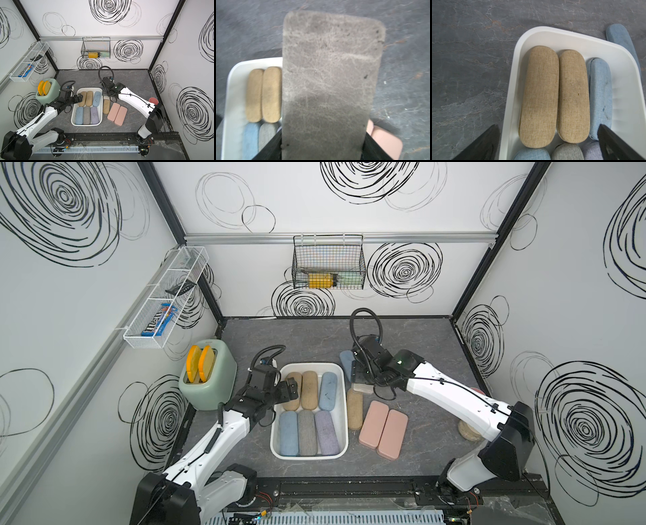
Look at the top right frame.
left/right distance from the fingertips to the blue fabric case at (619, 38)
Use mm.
right 188
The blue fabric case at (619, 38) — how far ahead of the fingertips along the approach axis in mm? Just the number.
228
